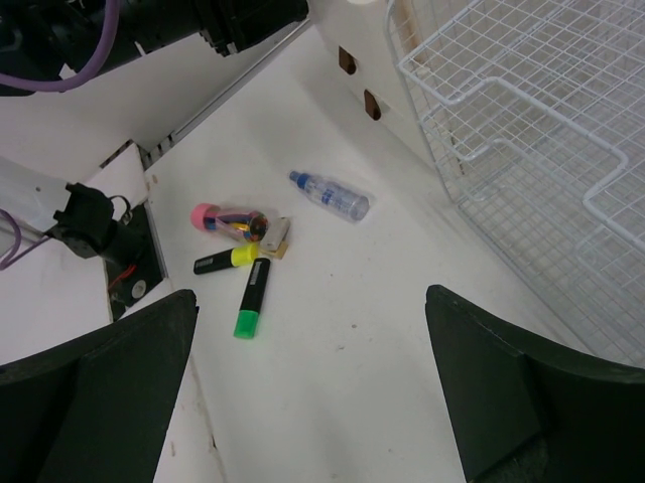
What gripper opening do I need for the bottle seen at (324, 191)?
around 0.03 metres

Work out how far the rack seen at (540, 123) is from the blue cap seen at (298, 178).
around 0.29 metres

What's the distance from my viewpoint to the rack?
around 0.42 metres

